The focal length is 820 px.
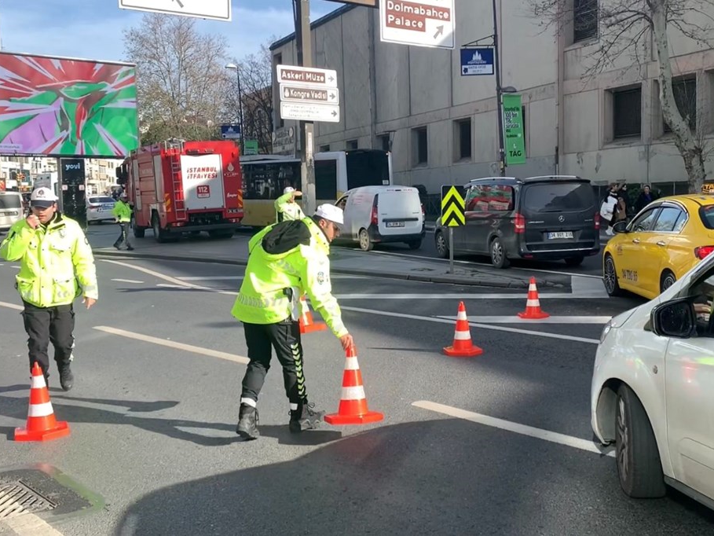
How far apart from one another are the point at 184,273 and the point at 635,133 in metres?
18.1

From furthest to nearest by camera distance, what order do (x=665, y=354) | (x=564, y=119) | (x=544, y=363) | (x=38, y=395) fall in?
1. (x=564, y=119)
2. (x=544, y=363)
3. (x=38, y=395)
4. (x=665, y=354)

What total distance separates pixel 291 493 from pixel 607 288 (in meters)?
8.69

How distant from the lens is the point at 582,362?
779 centimetres

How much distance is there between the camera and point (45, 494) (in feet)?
16.2

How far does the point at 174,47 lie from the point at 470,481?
55819mm

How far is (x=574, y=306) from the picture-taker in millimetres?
11386

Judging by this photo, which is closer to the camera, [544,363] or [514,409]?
[514,409]

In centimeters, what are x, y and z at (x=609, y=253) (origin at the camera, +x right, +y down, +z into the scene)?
(378, -22, 1208)

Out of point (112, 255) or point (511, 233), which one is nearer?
point (511, 233)

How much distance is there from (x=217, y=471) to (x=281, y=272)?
53.2 inches

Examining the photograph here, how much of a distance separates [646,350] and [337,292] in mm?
10548

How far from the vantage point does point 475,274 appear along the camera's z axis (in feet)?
49.9

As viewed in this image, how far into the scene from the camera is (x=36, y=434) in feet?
20.0

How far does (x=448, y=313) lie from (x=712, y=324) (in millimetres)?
7832

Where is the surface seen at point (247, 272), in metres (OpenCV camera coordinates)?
(-0.74, 0.03, 5.59)

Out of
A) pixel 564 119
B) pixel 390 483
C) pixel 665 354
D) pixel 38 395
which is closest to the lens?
pixel 665 354

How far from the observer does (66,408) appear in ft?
23.0

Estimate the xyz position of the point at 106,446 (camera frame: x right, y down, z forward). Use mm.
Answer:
(-1772, 1261, 5890)

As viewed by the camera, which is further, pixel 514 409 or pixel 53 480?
pixel 514 409

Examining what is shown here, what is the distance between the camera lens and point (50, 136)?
34397 mm

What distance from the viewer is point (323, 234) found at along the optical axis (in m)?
5.74

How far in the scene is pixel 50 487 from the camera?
16.6ft
